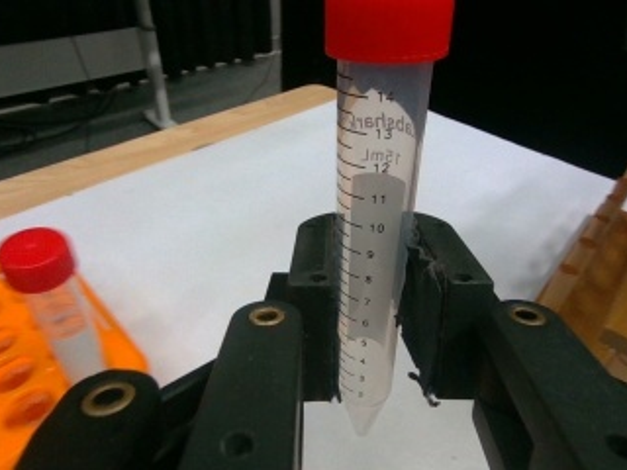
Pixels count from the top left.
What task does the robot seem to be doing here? Picking up or moving a lab tube
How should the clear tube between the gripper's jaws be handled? Gently, kept upright, without squeezing hard
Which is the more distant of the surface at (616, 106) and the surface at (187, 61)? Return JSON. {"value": "surface at (187, 61)"}
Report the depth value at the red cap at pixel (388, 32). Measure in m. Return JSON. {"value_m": 0.06}
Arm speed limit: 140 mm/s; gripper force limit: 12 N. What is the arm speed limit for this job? 140 mm/s
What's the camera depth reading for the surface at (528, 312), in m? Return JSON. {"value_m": 0.07}
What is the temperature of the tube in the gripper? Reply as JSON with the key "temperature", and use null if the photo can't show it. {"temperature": null}
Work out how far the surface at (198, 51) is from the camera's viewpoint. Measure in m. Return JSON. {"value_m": 2.23}
